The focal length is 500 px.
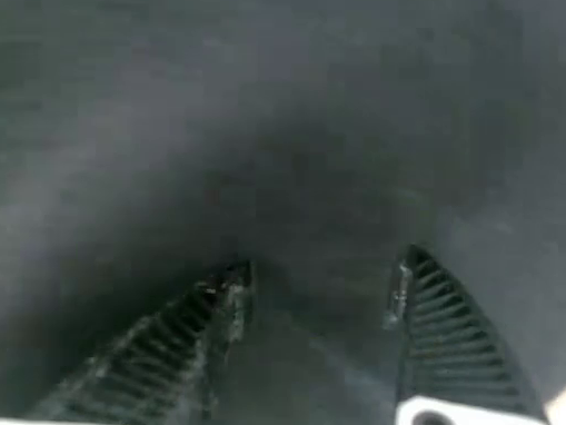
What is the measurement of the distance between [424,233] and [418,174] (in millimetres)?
18

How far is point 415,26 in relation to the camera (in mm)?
122

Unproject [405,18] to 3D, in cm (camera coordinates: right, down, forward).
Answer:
(2.9, -4.6, 12.0)

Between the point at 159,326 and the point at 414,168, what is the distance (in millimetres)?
80

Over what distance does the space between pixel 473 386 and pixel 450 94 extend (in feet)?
0.254

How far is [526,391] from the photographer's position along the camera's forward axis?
0.087m

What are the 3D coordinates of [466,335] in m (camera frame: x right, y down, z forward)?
(0.035, 0.023, 0.098)

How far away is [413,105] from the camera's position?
133mm

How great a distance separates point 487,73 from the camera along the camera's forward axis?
13.4 cm

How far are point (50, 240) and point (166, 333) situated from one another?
3.4 centimetres

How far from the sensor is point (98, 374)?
0.291 feet

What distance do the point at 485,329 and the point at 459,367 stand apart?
0.45 inches

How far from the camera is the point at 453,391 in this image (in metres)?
0.087

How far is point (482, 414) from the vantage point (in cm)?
7.7

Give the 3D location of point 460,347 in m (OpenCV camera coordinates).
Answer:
(0.033, 0.025, 0.095)

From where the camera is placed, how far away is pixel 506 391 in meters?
0.087

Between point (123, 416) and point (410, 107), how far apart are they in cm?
9.9

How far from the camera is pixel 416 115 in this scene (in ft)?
0.443
